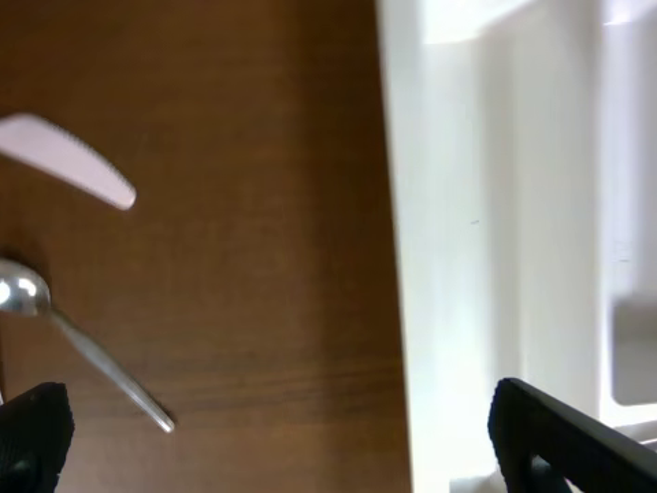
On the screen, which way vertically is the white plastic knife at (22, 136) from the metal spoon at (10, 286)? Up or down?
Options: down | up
up
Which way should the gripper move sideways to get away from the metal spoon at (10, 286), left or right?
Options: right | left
right
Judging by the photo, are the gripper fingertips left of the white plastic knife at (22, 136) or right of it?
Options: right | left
right
